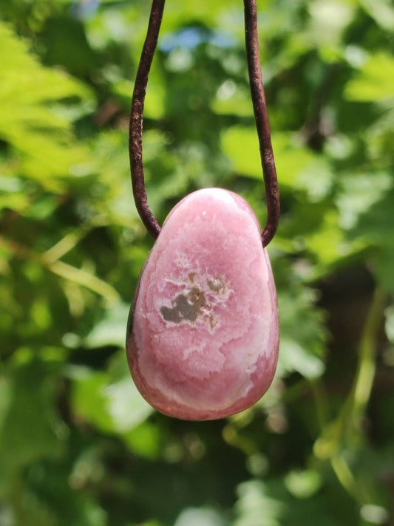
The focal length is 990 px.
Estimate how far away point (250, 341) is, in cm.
13.6
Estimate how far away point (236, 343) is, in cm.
13.6
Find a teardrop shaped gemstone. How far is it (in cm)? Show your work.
Pixel: (204, 310)
Edges: (195, 419), (215, 188)
Size in the image = sqrt((215 - 195)^2 + (419 - 188)^2) = 232 px
Actual size: about 3.2 cm
Distance from the camera = focal length * actual size / size in the image = 990 * 3.2 / 232 = 13.7 cm
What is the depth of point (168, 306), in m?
0.136
